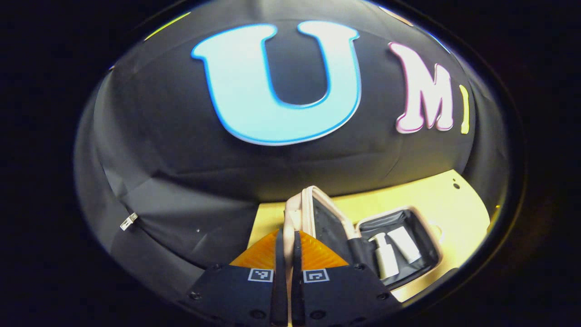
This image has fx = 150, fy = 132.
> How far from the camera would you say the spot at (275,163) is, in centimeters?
About 34.5 centimeters.
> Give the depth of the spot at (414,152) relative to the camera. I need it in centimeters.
About 35.9 centimeters.
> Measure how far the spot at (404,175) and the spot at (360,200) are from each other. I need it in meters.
About 0.217 meters.
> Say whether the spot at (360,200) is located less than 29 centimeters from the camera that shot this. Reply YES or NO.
NO.
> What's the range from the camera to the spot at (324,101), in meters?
About 0.241 meters.
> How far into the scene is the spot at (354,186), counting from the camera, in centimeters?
About 47.9 centimeters.
